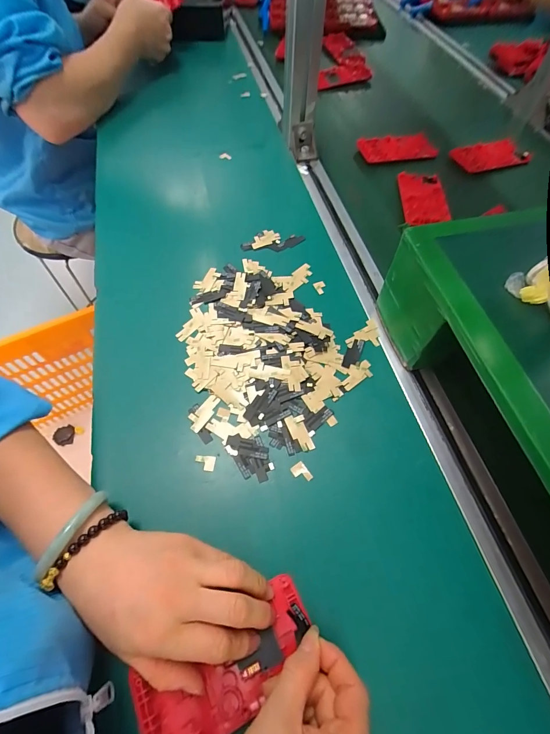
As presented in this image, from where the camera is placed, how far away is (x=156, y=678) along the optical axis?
0.212 metres

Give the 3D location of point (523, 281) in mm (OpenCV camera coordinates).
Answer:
(189, -65, 259)

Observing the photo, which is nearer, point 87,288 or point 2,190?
point 2,190

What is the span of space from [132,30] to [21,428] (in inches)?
27.44

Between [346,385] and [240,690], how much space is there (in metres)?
0.248

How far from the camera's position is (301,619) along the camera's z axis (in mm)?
244

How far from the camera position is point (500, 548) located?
0.275 metres

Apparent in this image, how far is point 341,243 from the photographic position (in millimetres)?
442

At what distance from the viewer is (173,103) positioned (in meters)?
0.592

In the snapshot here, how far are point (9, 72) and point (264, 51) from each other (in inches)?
21.24

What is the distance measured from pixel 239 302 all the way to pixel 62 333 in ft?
2.022

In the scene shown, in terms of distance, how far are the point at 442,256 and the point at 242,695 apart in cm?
35.8

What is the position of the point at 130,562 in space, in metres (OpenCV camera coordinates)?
(-0.096, 0.129, 0.226)

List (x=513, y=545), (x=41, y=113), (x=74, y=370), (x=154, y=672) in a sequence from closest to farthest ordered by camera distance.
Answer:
(x=154, y=672) < (x=513, y=545) < (x=41, y=113) < (x=74, y=370)

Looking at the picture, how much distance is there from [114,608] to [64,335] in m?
0.754

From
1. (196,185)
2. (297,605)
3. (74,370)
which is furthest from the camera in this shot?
(74,370)

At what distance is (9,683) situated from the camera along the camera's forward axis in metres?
0.151

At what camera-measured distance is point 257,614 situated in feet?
0.728

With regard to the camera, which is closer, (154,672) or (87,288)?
(154,672)

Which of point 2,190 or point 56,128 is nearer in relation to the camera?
point 56,128

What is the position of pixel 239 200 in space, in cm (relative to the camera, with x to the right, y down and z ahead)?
(-6.8, -32.3, 66.5)

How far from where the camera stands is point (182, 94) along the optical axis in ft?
1.982

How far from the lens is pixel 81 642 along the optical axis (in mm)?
206
